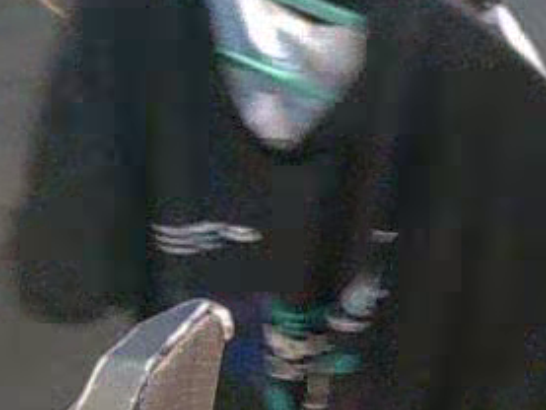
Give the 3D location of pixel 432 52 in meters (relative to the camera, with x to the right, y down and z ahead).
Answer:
(0.078, -0.076, 0.393)

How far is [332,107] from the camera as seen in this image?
1.427 feet

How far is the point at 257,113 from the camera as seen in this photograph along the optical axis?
466 mm

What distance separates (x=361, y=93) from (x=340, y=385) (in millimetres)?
225

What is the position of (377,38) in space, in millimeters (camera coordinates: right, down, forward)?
(52, -83, 400)

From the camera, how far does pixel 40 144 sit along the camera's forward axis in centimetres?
53.2

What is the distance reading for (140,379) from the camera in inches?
3.48

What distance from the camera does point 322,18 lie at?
0.429 meters

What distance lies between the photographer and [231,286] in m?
0.537

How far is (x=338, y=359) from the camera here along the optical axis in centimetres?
53.6

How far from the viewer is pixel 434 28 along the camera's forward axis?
38.8cm

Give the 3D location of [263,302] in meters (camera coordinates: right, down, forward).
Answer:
(-0.006, 0.064, 0.533)

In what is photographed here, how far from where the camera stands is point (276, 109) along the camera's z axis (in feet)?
1.501

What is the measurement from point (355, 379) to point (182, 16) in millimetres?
258
